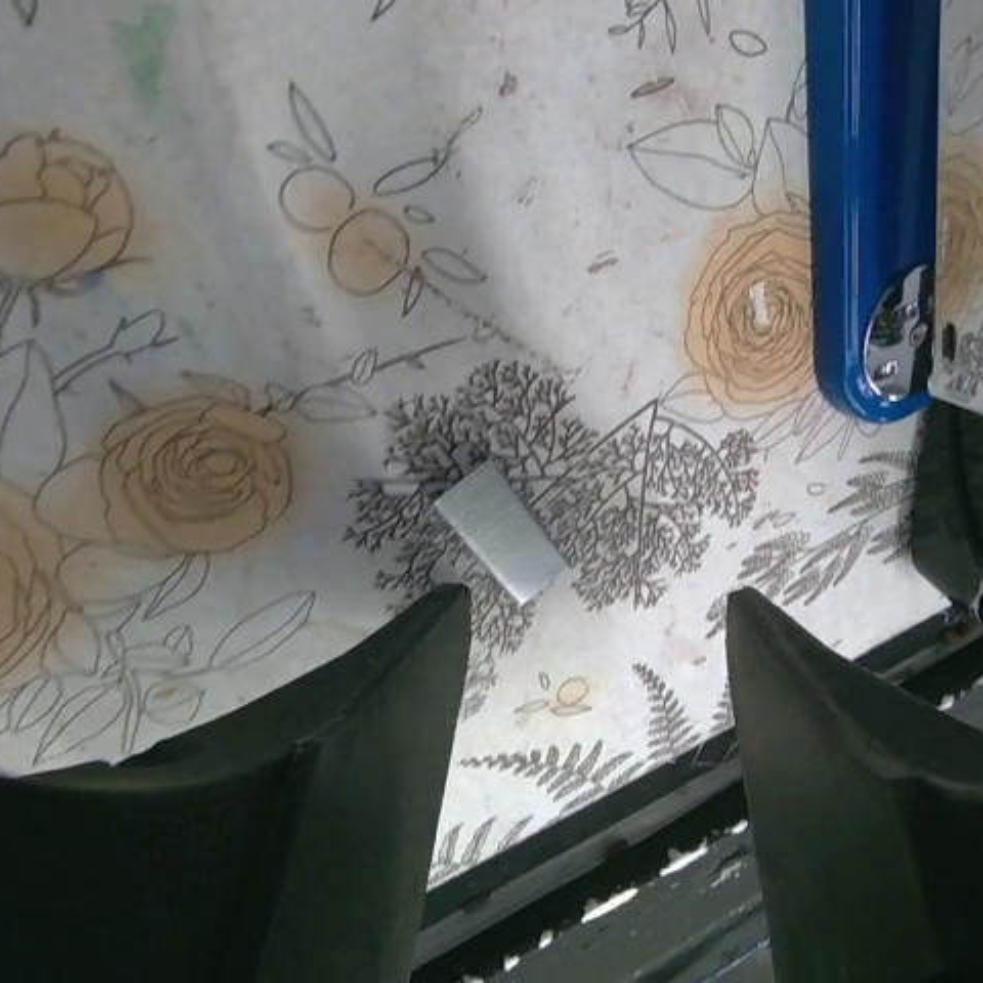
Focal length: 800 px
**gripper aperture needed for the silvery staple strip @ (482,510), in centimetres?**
1.2

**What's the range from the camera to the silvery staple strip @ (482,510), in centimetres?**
14.2

